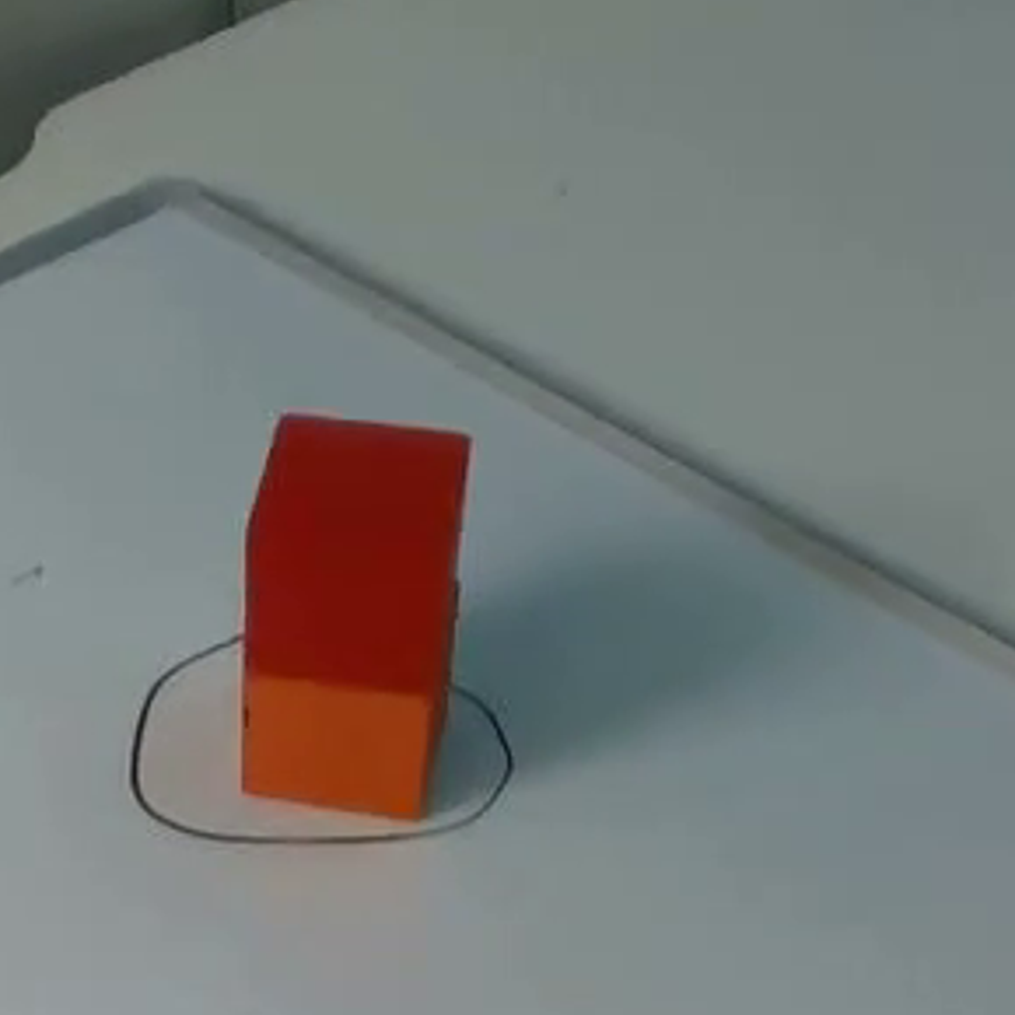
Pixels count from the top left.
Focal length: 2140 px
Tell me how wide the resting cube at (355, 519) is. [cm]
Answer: I'd say 5.3 centimetres.
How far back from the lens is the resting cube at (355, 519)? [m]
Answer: Approximately 0.525 metres.
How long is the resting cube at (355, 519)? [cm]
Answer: It measures roughly 10.5 centimetres.
